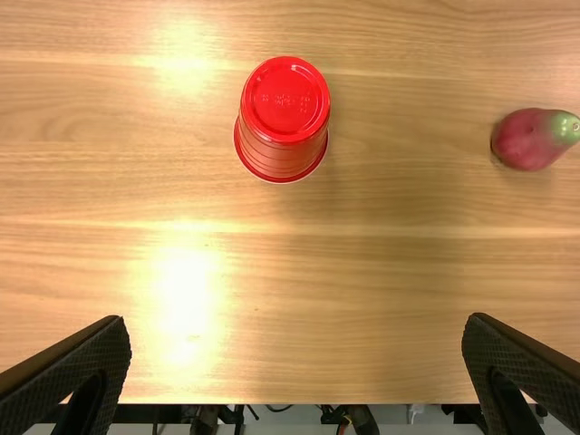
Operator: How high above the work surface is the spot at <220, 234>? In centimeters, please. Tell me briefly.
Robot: It's 0 centimeters up.
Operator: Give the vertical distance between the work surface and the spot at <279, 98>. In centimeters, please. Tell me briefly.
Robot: Its height is 11 centimeters.
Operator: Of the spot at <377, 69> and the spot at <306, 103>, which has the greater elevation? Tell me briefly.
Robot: The spot at <306, 103> is higher.
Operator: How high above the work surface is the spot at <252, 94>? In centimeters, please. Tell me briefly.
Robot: It's 11 centimeters up.
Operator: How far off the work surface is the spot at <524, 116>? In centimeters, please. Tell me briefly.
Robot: Its height is 4 centimeters.
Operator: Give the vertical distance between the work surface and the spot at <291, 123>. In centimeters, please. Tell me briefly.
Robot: Its height is 11 centimeters.
